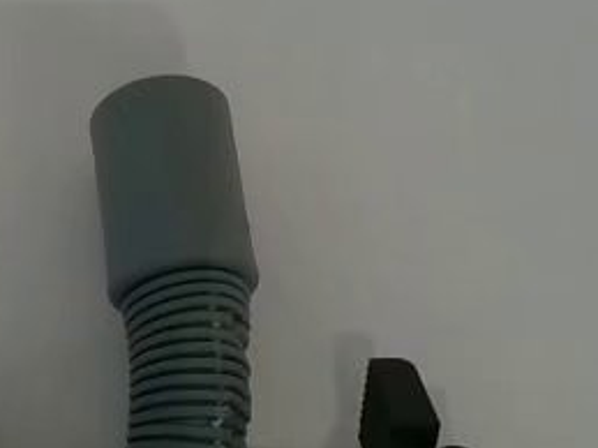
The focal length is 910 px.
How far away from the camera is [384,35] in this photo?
0.701 feet

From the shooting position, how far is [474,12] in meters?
0.22

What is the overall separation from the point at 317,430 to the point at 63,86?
0.09m

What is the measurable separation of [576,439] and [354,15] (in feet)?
0.34

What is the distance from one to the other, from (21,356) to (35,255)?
0.069 feet

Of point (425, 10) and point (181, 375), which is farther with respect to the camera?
point (425, 10)

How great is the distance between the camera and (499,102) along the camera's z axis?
0.687 ft

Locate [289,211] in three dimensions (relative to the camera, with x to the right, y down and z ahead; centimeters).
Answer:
(-0.2, -0.2, 18.8)

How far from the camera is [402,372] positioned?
0.17m

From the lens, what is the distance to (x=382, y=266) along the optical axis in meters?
0.18

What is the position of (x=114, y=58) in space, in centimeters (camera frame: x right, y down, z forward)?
(-4.0, -3.5, 19.5)

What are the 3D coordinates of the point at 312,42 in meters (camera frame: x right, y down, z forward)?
(0.002, -0.040, 0.209)

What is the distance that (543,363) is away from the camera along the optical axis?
0.18 meters

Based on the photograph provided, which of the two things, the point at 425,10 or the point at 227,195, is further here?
the point at 425,10

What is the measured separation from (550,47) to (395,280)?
0.07m

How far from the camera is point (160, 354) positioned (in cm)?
14.6

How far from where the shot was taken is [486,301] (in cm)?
18.6

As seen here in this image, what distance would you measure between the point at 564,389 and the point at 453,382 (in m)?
0.02

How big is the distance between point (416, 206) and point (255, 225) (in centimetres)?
3.4

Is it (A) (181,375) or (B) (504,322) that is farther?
(B) (504,322)

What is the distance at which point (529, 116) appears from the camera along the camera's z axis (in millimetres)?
209
